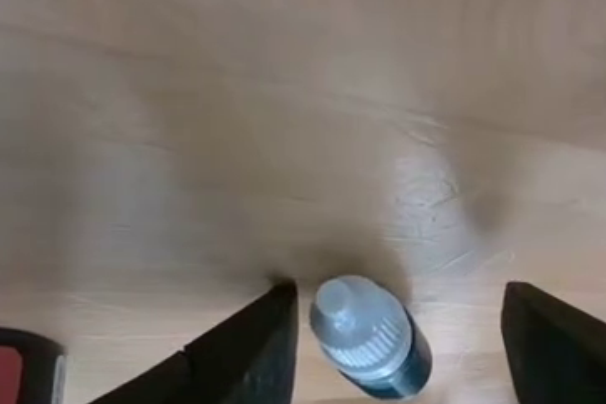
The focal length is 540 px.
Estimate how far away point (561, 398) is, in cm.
8.0
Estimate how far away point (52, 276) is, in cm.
8.9
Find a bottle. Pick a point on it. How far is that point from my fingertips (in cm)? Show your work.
Where the fingertips would meet: pixel (385, 302), depth ≈ 11.0 cm
Bottle: pixel (366, 338), depth ≈ 9.4 cm
Ahead = object depth - fingertip depth = 9.4 - 11.0 = -1.6 cm
Right of the fingertips ≈ -0.5 cm
Down from the fingertips ≈ 0.4 cm
Distance = √(ahead² + right² + down²) = √((-1.6)² + (-0.5)² + 0.4²) = 1.7 cm
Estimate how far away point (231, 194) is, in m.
0.078
